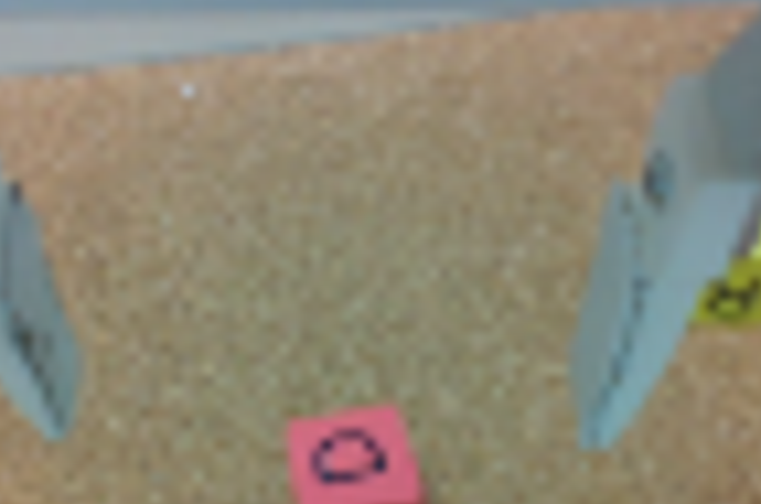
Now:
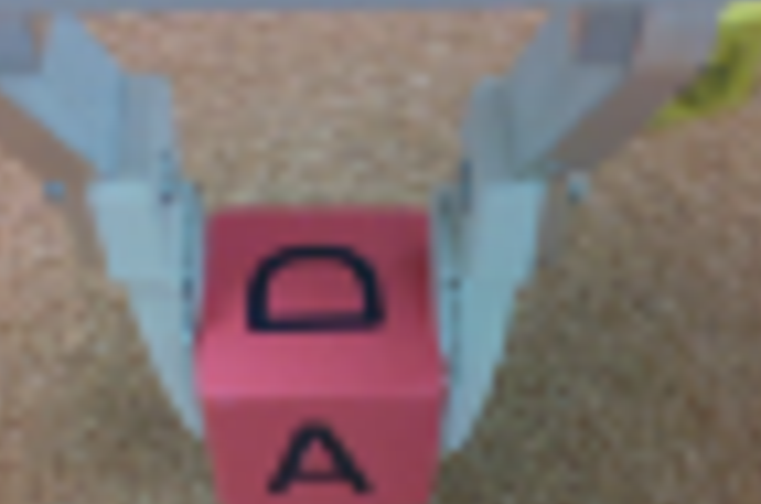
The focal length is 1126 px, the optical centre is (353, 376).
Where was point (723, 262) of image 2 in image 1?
[703, 443]
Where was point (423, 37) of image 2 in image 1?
[537, 219]
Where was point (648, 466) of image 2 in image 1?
out of view
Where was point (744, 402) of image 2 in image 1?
out of view
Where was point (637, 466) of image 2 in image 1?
out of view
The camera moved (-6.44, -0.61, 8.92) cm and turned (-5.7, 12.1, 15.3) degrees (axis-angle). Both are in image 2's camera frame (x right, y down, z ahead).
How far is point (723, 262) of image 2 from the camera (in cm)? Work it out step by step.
Same point in image 1: (703, 443)
Lens distortion: small
Without the rotation = (703, 443) rotated by (5.7, -12.1, -15.3) degrees = (448, 271)
Disparity in x = 448 − 723 = -275 px
Pixels from centre = 448 − 353 = 95 px
Depth = (focal length × move right − pixels from centre × move ahead) / disparity = (1126 × (-6.44) − 95 × 8.92) / (-275) = (-7251.44 − 847.4) / (-275) = -8098.84 / (-275) = 29.5 cm
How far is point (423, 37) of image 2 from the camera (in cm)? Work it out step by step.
Same point in image 1: (537, 219)
Lens distortion: small
Without the rotation = (537, 219) rotated by (5.7, -12.1, -15.3) degrees = (238, 93)
Disparity in x = 238 − 423 = -185 px
Pixels from centre = 238 − 353 = -115 px
Depth = (focal length × move right − pixels from centre × move ahead) / disparity = (1126 × (-6.44) − (-115) × 8.92) / (-185) = (-7251.44 − (-1025.8)) / (-185) = -6225.64 / (-185) = 33.7 cm
